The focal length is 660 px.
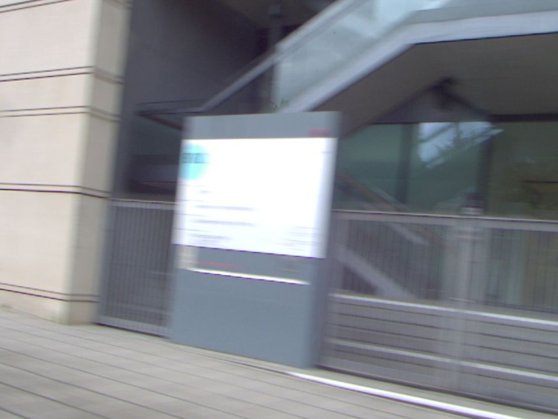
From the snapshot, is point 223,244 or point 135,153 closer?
point 223,244

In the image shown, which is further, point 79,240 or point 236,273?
point 79,240

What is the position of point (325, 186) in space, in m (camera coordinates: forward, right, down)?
(8.36, 0.59, -0.27)

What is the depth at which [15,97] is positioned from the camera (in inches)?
456

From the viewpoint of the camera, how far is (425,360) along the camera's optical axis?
9503mm

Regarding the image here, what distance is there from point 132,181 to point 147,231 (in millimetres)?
3230

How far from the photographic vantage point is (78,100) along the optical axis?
10654mm

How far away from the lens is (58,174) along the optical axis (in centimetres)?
1071

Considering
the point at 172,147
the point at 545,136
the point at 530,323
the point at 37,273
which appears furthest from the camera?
the point at 172,147

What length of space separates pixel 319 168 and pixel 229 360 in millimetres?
2626

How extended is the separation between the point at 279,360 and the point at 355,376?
3.38ft

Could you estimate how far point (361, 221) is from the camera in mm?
8262

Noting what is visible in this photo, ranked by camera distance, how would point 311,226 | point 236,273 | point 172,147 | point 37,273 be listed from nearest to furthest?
point 311,226 < point 236,273 < point 37,273 < point 172,147

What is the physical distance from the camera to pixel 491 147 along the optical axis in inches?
547

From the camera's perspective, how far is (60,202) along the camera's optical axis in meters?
10.6

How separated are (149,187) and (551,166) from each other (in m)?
8.61

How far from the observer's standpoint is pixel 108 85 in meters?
10.9

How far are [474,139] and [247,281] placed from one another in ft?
24.1

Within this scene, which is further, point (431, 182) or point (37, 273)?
point (431, 182)

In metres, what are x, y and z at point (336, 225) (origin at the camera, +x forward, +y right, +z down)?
(8.47, 0.75, 0.20)

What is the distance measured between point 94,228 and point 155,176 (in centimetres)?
249

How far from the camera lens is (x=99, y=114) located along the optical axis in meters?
10.7

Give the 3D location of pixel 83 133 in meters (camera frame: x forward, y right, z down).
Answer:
(10.54, -3.02, -1.11)
